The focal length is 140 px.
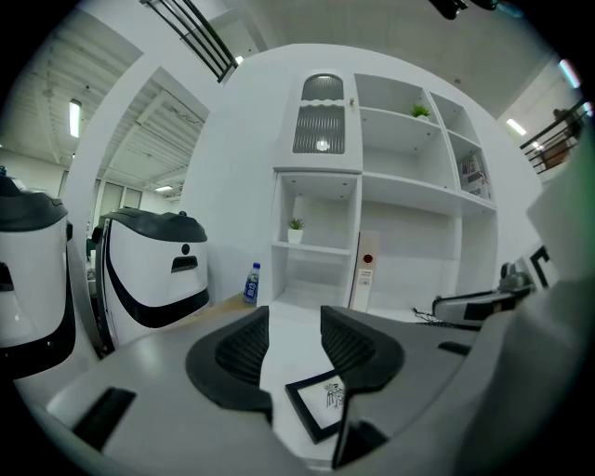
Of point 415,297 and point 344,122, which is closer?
point 344,122

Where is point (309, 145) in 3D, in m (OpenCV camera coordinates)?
(0.043, -0.324, 0.441)

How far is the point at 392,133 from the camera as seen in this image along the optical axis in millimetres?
490

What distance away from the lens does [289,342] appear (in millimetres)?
314

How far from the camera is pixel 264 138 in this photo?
88.0 centimetres

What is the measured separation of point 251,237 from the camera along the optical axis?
2.795 feet

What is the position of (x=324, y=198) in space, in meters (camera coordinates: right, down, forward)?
(0.146, -0.204, 0.706)

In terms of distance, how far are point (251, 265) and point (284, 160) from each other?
636mm

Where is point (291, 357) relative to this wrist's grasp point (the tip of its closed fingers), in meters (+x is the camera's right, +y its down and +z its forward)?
(-0.020, 0.218, 0.152)

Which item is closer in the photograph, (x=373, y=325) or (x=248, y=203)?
(x=373, y=325)

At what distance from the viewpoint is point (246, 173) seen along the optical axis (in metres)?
0.89

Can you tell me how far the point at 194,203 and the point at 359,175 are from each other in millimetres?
1229

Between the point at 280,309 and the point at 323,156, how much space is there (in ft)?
1.82

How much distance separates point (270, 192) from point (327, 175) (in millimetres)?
203

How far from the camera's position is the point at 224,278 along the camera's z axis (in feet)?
2.90

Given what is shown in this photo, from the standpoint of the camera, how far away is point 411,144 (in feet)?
1.68

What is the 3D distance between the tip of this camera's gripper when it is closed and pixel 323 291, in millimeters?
573

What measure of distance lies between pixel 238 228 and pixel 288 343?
0.75 meters

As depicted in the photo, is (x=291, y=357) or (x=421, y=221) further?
(x=421, y=221)

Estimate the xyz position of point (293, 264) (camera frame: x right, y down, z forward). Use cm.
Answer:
(-1.9, 14.6, 75.6)

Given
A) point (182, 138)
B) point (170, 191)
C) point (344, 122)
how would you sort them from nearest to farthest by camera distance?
point (344, 122) < point (182, 138) < point (170, 191)

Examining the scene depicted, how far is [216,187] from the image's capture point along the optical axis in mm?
961

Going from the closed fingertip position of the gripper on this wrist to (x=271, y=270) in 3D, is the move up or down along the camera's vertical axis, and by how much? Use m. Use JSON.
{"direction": "down", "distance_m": 0.060}

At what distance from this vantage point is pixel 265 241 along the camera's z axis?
455 mm

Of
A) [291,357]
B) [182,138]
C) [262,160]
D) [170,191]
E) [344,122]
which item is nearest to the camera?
[291,357]

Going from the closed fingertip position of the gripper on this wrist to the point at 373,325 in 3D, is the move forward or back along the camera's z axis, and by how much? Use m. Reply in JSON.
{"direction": "back", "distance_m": 0.046}

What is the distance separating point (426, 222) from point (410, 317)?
1.599 ft
